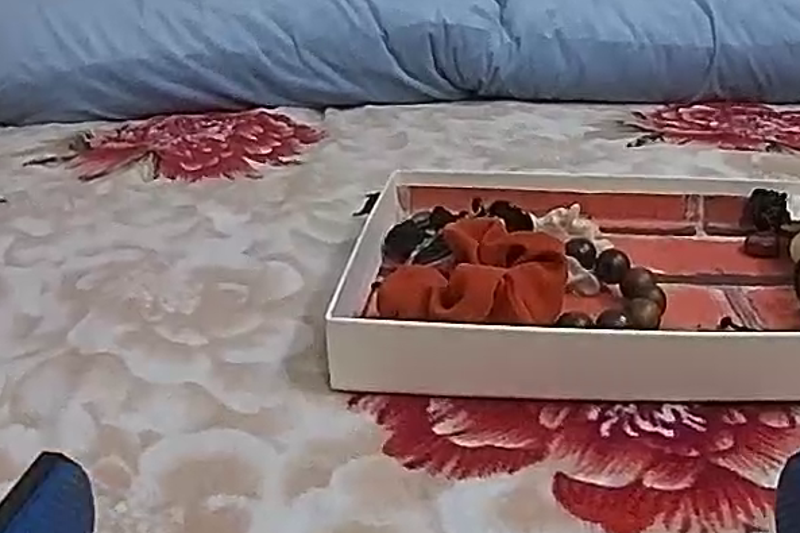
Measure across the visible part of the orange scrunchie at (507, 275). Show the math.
Physical size ≈ 7.6 cm
Opposite edges: (404, 266), (566, 274)
Size in pixels = √((566 − 404)² + (274 − 266)²) = 162 px
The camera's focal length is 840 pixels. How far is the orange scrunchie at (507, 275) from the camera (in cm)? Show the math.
Depth = focal length × physical size ÷ size in pixels = 840 × 7.6 ÷ 162 = 39.4 cm
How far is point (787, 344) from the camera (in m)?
0.330
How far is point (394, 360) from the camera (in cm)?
35.0
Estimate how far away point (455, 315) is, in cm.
36.9
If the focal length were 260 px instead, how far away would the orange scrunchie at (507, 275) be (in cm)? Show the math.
Depth = focal length × physical size ÷ size in pixels = 260 × 7.6 ÷ 162 = 12.2 cm
